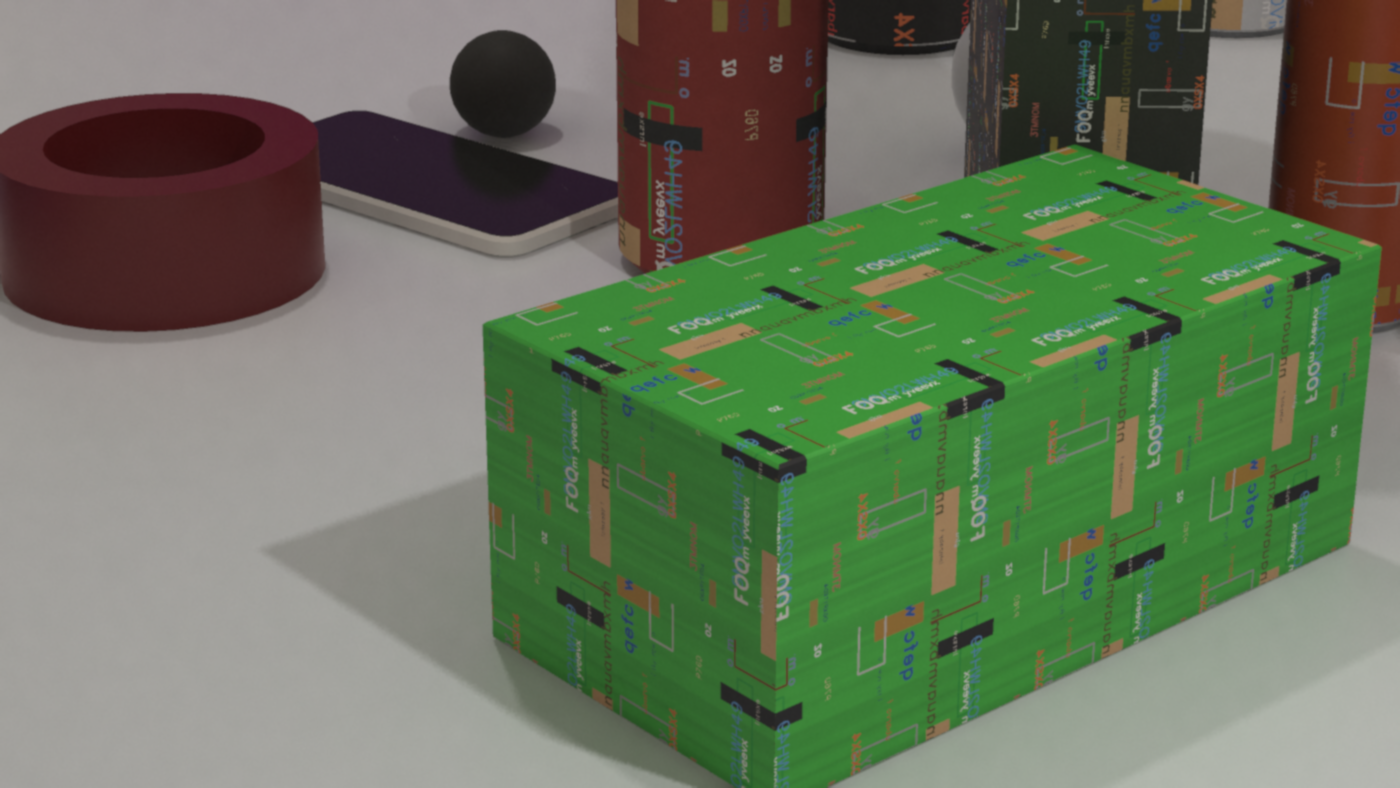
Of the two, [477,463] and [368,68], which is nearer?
[477,463]

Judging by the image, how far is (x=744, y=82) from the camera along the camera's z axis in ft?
3.031

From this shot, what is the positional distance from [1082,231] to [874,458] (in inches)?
5.76

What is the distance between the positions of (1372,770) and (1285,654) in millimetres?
58

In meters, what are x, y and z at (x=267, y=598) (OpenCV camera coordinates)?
(-0.118, 0.056, 0.751)

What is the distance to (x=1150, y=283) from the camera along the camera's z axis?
0.718m

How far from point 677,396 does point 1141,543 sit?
0.462ft

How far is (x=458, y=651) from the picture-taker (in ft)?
2.375

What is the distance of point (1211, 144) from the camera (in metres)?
1.106

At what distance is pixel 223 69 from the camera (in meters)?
1.198

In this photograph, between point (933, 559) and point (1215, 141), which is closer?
point (933, 559)

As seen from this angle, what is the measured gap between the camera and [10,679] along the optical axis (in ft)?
2.330

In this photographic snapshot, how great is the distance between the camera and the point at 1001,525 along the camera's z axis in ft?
2.212

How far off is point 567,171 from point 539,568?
370 millimetres

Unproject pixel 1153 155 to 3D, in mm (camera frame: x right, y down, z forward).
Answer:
(138, -73, 840)

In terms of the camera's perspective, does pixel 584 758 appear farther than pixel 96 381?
No

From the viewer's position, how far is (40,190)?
91.4 centimetres
